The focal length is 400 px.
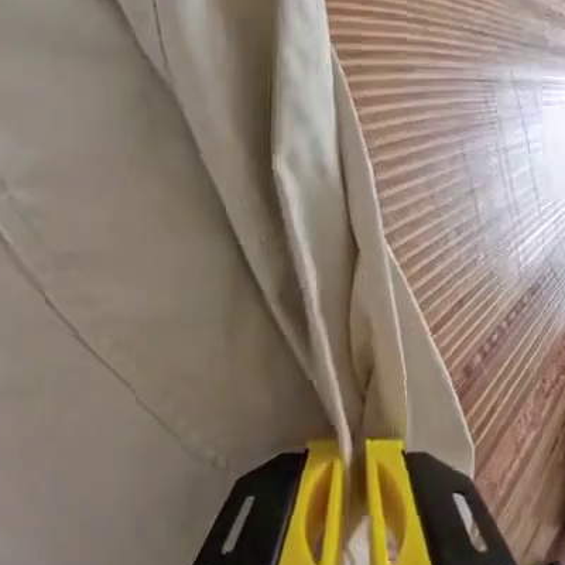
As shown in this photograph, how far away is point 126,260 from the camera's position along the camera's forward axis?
176 millimetres

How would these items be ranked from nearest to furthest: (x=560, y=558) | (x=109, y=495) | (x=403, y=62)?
(x=109, y=495), (x=403, y=62), (x=560, y=558)

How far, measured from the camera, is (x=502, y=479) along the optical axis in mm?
335

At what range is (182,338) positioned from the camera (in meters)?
0.19

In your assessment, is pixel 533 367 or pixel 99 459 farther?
pixel 533 367

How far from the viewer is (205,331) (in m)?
0.20

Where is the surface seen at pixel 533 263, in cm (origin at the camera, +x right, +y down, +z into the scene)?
(30.2, -3.9, 43.6)

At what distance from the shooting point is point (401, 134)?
0.30 m

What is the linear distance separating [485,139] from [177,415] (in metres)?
0.39

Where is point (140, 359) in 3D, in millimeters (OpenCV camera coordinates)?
(-65, 31, 175)

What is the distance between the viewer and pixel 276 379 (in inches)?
8.38

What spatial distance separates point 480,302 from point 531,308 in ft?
0.41

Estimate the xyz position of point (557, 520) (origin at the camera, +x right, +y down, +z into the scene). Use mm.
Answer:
(517, 425, 539)

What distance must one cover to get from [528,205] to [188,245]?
1.405 feet

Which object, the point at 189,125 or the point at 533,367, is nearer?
the point at 189,125

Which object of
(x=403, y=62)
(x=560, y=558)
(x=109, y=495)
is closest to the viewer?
(x=109, y=495)

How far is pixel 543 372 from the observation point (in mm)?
417

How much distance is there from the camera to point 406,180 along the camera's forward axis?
299 millimetres

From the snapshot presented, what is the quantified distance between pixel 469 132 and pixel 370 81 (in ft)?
0.46

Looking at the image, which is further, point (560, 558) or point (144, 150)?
point (560, 558)

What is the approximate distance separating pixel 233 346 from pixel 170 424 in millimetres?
49

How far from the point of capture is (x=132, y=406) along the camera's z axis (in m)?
0.17

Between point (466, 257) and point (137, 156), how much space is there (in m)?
0.28
